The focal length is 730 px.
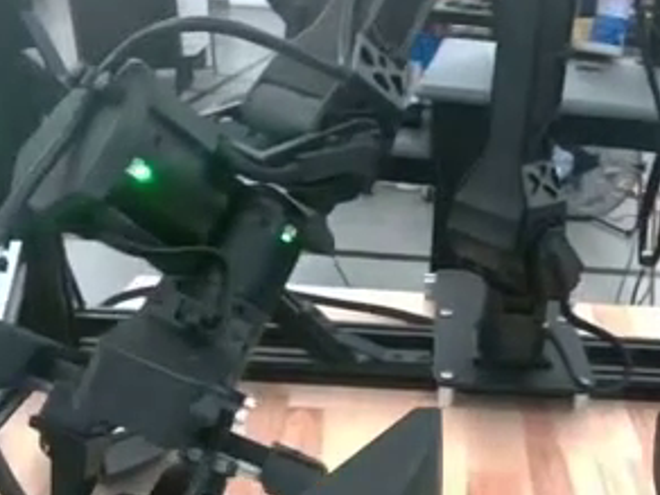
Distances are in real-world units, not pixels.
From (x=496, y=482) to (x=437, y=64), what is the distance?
824 millimetres

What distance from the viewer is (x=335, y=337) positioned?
59.5 centimetres

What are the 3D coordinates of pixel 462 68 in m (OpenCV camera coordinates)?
(0.203, -0.270, 1.129)

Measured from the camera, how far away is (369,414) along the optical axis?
0.558m

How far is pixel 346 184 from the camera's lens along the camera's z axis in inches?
15.40

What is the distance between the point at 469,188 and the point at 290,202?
0.649 ft

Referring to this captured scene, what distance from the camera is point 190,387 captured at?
0.320 m

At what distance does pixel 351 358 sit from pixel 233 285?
0.253m

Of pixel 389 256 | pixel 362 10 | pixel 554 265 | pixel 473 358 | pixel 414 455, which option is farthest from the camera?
pixel 389 256

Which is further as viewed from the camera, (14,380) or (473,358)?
(473,358)

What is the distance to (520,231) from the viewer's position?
1.701ft

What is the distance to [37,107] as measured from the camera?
1.676 feet

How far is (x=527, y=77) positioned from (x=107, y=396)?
33.1 centimetres

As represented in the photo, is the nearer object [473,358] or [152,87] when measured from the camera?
[152,87]

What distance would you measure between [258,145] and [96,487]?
0.180 m

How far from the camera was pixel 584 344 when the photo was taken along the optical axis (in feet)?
2.031

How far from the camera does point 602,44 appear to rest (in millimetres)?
1452

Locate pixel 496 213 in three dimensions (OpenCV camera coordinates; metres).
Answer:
(0.120, -0.025, 0.525)

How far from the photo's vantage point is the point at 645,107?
1.127 metres

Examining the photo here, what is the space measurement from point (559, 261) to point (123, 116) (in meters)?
0.342

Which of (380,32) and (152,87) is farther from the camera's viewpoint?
(380,32)

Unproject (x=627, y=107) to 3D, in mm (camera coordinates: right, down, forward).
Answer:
(467, -224, 1120)

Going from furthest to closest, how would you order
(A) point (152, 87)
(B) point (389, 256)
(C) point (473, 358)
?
(B) point (389, 256) → (C) point (473, 358) → (A) point (152, 87)
